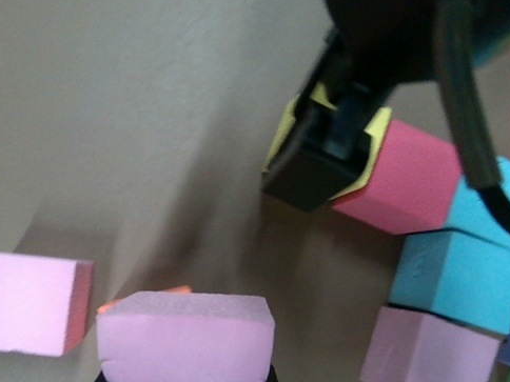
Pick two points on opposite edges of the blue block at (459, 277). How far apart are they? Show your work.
Real size ≈ 6.0 cm
Opposite edges: (448, 318), (471, 235)
Size in pixels = √((471 − 448)² + (318 − 235)²) = 86 px
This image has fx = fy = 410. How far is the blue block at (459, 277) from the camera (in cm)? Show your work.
Distance from the camera = focal length × real size / size in pixels = 410 × 6.0 / 86 = 28.6 cm
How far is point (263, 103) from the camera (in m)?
0.34
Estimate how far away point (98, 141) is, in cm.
32.1
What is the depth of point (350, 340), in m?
0.33
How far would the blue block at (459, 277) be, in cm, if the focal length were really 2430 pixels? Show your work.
Distance from the camera = focal length × real size / size in pixels = 2430 × 6.0 / 86 = 169.5 cm
